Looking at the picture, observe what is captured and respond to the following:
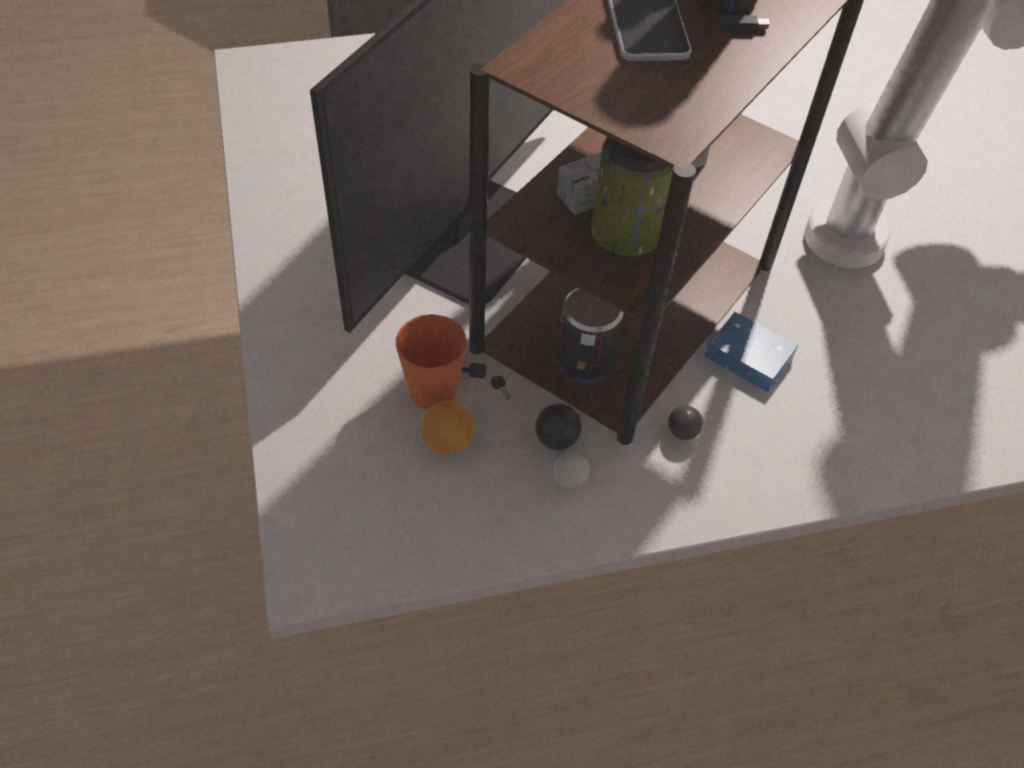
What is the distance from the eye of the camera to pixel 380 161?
1.136 meters

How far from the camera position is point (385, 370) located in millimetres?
1329

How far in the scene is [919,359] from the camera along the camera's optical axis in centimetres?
137.2

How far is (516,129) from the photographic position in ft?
4.694

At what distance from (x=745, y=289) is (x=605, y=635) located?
86.4 cm

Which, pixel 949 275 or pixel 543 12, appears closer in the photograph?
pixel 543 12

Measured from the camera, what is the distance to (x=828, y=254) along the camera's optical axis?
4.785 feet

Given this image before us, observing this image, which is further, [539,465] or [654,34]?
[539,465]

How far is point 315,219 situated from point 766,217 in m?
0.658

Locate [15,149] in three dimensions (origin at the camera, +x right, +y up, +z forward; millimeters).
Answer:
(-1336, 631, 2787)

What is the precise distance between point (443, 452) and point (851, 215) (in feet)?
2.161

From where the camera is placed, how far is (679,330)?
1.380m

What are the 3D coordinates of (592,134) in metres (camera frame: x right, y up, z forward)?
(0.100, 0.309, 1.285)

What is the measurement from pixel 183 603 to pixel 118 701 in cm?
21.2

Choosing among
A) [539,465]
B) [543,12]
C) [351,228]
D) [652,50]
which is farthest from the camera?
[543,12]

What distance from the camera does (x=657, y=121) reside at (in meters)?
0.971

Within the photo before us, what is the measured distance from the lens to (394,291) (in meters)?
1.411
